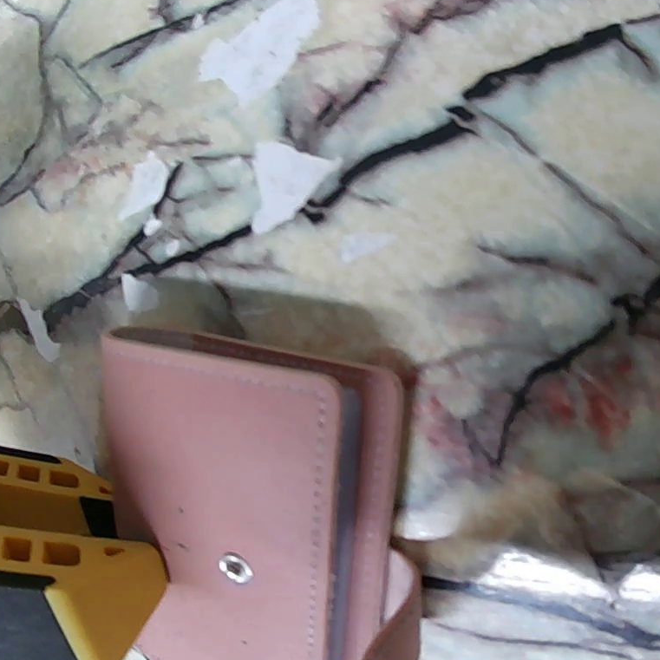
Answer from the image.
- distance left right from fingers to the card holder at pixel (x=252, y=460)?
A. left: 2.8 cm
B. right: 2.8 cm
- A
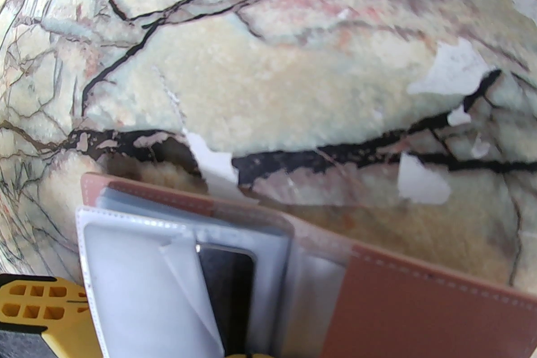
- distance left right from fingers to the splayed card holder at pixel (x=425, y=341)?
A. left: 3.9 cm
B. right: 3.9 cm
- B
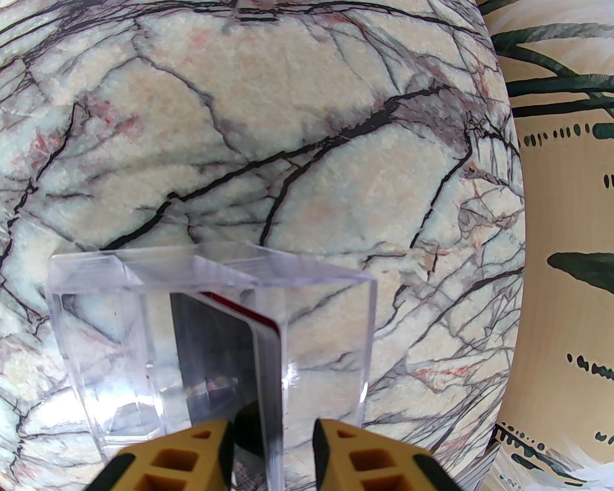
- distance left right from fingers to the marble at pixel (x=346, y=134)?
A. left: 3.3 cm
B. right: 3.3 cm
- B
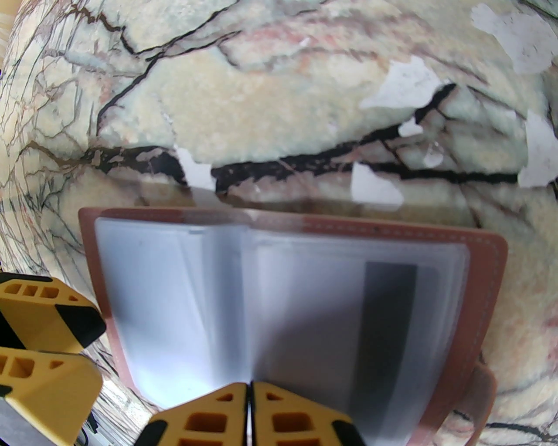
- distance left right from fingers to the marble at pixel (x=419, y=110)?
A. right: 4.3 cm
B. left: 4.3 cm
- A
